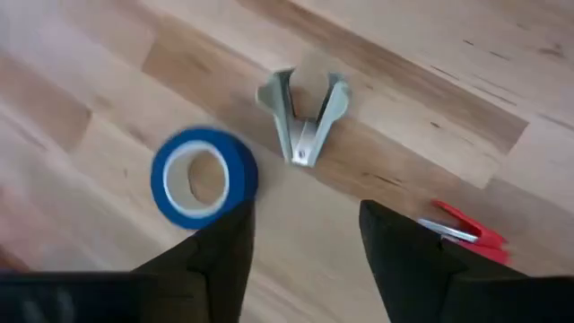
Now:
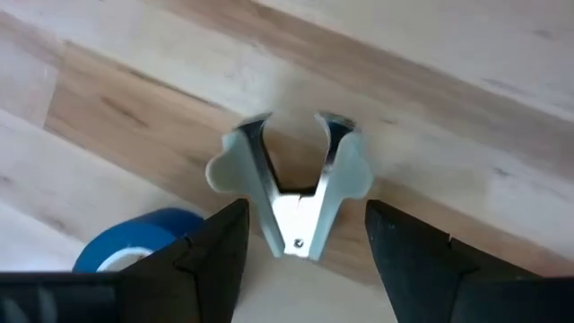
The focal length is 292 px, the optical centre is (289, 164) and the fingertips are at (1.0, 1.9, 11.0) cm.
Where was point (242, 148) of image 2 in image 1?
[276, 85]
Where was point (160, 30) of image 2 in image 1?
[230, 14]
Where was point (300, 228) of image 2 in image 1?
[304, 143]
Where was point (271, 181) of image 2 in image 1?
[290, 110]
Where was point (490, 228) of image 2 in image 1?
[424, 160]
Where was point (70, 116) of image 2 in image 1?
[159, 63]
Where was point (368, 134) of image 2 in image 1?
[354, 92]
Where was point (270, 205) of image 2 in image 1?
[287, 125]
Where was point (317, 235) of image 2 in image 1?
[313, 149]
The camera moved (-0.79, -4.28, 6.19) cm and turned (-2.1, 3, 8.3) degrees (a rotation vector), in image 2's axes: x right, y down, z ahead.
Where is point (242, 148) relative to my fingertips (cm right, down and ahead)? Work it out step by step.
Match in image 1: (276, 85)
Lens distortion: small
Corrected for the turn = (276, 85) rotated by (2.1, -3, -8.3) degrees = (248, 77)
Shift in y = 77 - 148 = -71 px
Pixels from centre = 77 - 164 = -87 px
Depth = (focal length * move down - pixels from centre * move ahead) / shift = (292 * (-4.28) - (-87) * 6.19) / (-71) = (-1249.76 - (-538.53)) / (-71) = -711.23 / (-71) = 10.0 cm
Right of the camera = (x - centre x) * depth / focal length = (242 - 289) * 10.0 / 292 = -1.6 cm
Down from the camera = (y - centre y) * depth / focal length = (148 - 164) * 10.0 / 292 = -0.5 cm
Offset = (right, down, depth) - fingertips = (-1.6, -0.5, 10.0) - (1.0, 1.9, 11.0) = (-2.6, -2.4, -1.0) cm
If I closed now, would that point be between the fingertips? no
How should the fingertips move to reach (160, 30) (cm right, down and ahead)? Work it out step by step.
Match in image 1: (230, 14)
Lens distortion: small
Corrected for the turn = (230, 14) rotated by (2.1, -3, -8.3) degrees = (190, 10)
Shift in x = 190 - 160 = 30 px
Pixels from centre = 190 - 289 = -99 px
Depth = (focal length * move right - pixels from centre * move ahead) / shift = (292 * (-0.79) - (-99) * 6.19) / 30 = (-230.68 - (-612.81)) / 30 = 382.13 / 30 = 12.7 cm
Right of the camera = (x - centre x) * depth / focal length = (160 - 289) * 12.7 / 292 = -5.6 cm
Down from the camera = (y - centre y) * depth / focal length = (30 - 164) * 12.7 / 292 = -5.8 cm
Offset = (right, down, depth) - fingertips = (-5.6, -5.8, 12.7) - (1.0, 1.9, 11.0) = (-6.6, -7.7, 1.7) cm
If I closed now, would that point be between the fingertips? no
